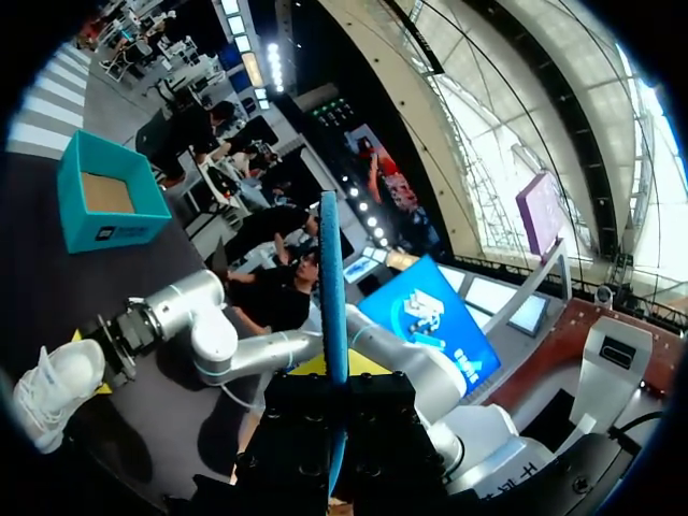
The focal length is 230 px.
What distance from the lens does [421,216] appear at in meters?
5.77

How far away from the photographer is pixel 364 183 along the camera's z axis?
5570 millimetres

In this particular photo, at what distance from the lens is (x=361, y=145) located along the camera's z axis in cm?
534.2

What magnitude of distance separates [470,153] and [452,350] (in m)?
4.91

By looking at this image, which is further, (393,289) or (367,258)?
(367,258)

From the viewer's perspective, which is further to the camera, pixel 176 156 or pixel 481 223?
pixel 481 223

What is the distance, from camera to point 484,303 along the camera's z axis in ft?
9.50

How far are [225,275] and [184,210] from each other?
2.21m

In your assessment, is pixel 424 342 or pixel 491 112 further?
pixel 491 112

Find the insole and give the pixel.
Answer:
[330,280]

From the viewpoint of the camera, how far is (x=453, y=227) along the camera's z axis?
5.46 m

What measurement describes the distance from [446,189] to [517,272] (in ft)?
8.99

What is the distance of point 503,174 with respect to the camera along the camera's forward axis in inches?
147.18

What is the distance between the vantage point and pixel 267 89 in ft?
15.20

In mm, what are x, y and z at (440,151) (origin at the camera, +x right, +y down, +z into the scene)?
(2446, -2799, 4800)

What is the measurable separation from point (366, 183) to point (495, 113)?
3679mm

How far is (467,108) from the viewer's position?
362.4 cm

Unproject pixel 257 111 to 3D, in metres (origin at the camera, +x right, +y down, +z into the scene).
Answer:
(-2.281, -4.104, 4.830)
